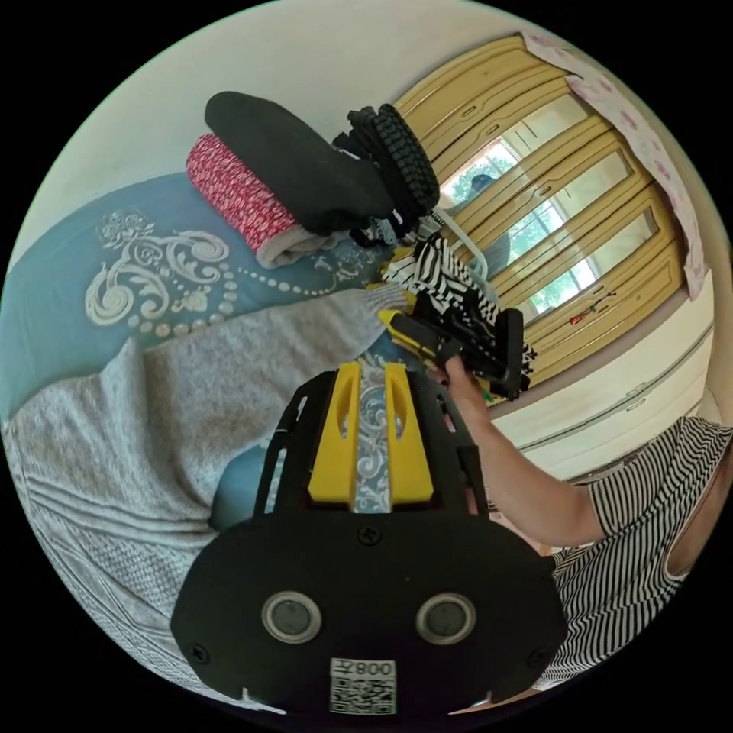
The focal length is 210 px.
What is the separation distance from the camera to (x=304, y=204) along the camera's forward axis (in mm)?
299

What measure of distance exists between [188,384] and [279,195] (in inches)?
13.79

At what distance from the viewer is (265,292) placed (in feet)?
1.149

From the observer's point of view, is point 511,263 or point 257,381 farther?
point 511,263

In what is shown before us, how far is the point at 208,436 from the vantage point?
208mm

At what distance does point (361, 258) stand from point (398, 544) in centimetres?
69.7

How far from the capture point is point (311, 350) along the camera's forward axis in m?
0.351

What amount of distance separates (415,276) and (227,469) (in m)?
0.487

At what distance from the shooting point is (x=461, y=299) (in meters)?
0.439

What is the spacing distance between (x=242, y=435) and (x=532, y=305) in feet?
5.255

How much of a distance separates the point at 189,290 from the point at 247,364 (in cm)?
16.4

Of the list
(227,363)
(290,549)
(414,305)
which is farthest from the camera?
(414,305)

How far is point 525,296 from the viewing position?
107.0 cm

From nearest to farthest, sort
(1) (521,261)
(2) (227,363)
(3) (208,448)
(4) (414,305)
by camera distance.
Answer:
(3) (208,448)
(2) (227,363)
(4) (414,305)
(1) (521,261)

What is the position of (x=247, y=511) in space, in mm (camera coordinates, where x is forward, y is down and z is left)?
(199, 164, 143)

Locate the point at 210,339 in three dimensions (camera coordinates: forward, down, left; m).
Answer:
(0.256, -0.049, 0.226)

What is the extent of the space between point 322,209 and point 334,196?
1.48 inches

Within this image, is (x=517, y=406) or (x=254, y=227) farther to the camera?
(x=517, y=406)

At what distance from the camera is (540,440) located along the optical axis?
172.3 centimetres

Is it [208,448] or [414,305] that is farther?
[414,305]

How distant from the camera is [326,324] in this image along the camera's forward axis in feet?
1.284

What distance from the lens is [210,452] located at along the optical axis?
0.201m

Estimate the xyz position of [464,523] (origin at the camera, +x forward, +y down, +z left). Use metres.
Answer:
(0.048, 0.042, -0.027)
